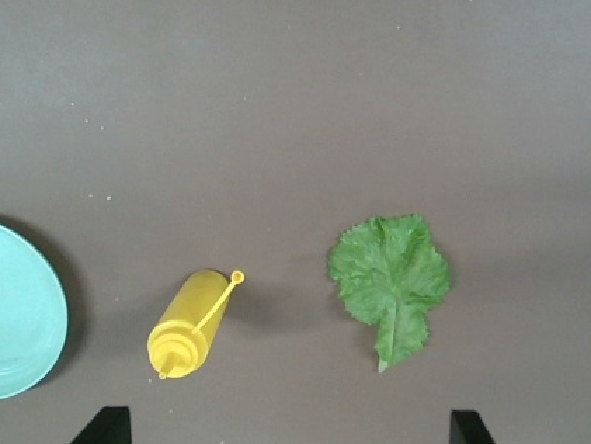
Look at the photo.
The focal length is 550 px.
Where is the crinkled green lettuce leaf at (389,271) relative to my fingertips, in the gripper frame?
2.9 inches to the right; 1.4 inches down; 15.4 inches forward
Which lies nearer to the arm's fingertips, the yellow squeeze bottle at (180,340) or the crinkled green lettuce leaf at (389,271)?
The yellow squeeze bottle
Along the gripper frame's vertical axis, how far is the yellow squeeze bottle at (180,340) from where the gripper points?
2.3 inches down
